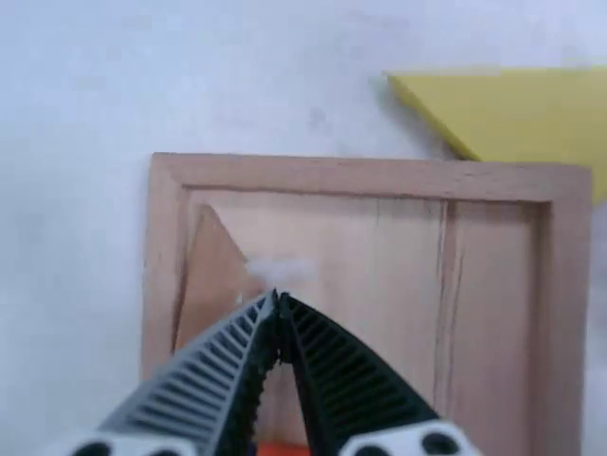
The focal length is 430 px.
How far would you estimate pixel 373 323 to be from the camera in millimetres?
138

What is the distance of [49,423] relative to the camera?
150mm

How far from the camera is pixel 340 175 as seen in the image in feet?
0.456

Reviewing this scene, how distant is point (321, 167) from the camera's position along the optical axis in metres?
0.140

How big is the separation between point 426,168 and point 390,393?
73mm

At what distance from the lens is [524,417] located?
12.9 cm

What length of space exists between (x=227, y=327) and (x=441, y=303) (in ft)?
0.222

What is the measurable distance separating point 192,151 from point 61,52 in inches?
2.60

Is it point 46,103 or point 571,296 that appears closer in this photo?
point 571,296

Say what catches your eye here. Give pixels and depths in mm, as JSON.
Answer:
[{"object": "square wooden tray", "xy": [370, 175], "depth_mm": 138}, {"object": "pale wooden triangle", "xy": [207, 275], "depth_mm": 146}, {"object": "yellow triangle", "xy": [512, 114], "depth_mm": 134}]

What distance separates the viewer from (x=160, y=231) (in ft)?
0.485

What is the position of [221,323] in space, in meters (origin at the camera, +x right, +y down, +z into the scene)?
(-0.021, 0.024, 0.113)

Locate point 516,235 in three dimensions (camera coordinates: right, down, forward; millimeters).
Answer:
(66, 1, 133)

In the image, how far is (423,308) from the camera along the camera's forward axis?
0.136 metres

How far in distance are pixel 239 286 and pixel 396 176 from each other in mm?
63

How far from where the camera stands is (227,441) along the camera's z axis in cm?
8.0
